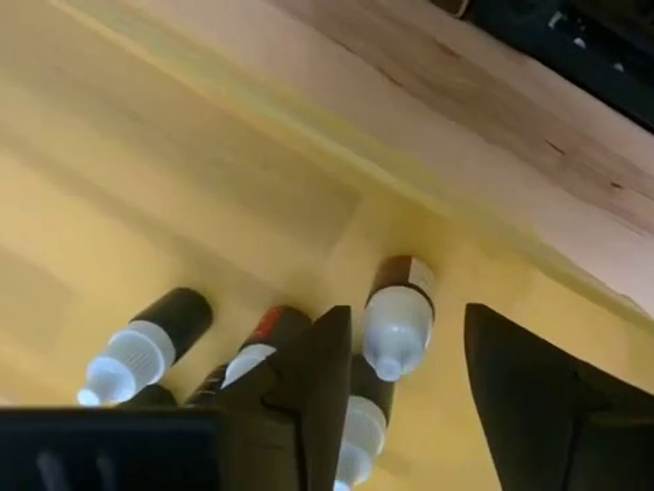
Compared with the white-capped bottle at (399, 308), is the white cap at (136, 360) on the right or the left in the picture?
[1] right
[2] left
=> [2] left
From what you can see, is the white-capped bottle too wide to fit between fingers opened to 4 cm?
[1] No
[2] Yes
=> [1] No
